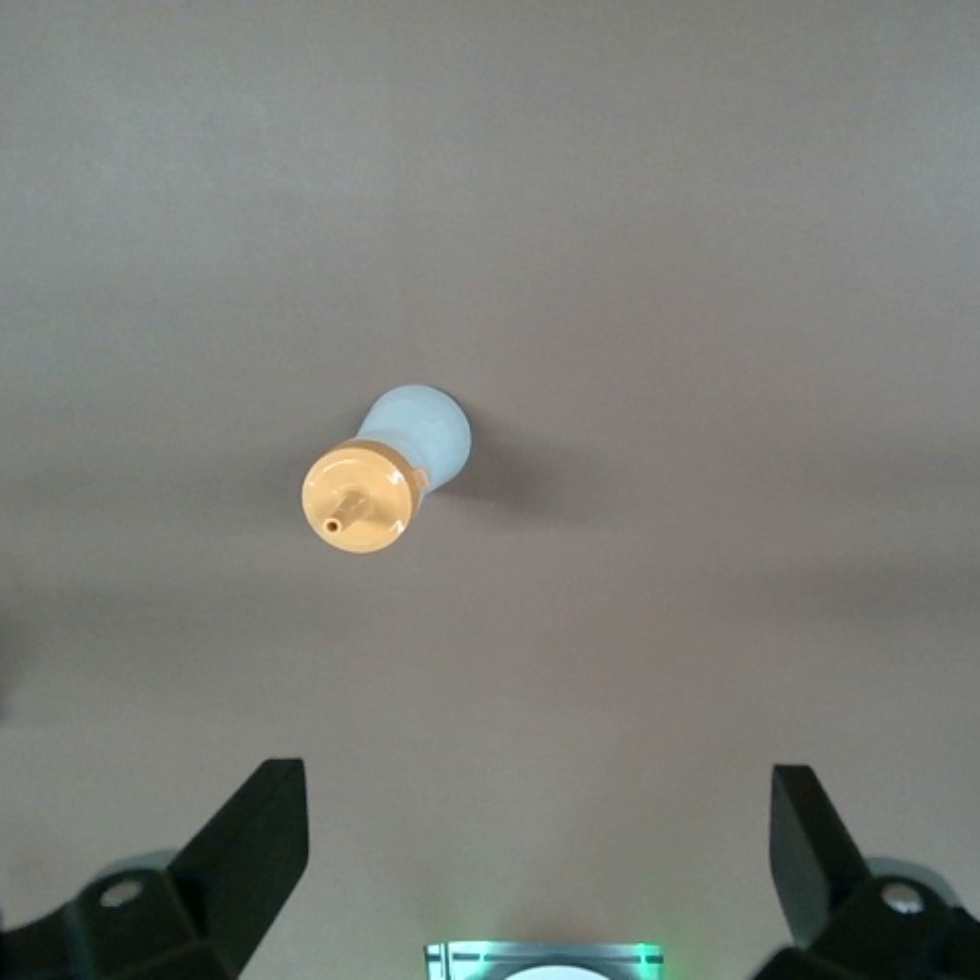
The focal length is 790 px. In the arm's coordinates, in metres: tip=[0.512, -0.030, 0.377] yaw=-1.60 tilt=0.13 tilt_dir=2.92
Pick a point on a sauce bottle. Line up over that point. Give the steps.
Sauce bottle: at (378, 478)
Spot straight below the gripper: (589, 446)
Gap right in the image: about -0.096 m
Gap up in the image: about 0.014 m, after correcting for the viewing angle (in raw pixels, the point is below the landing spot)
Image right, in the arm's axes = (cos(yaw), sin(yaw)) = (cos(-1.60), sin(-1.60)) = (-0.029, -1.000)
Image up, in the arm's axes = (-sin(yaw), cos(yaw)) = (1.000, -0.029)
Move = gap right * image right + gap up * image up = -0.096 * (-0.029, -1.000) + 0.014 * (1.000, -0.029) = (0.017, 0.096) m
New position = tip + move = (0.512, -0.030) + (0.017, 0.096) = (0.529, 0.066) m
Length of the move = sqrt(0.017^2 + 0.096^2) = 0.097 m
Lined up before moving (within 0.02 m)? 0.097 >= 0.02, so no
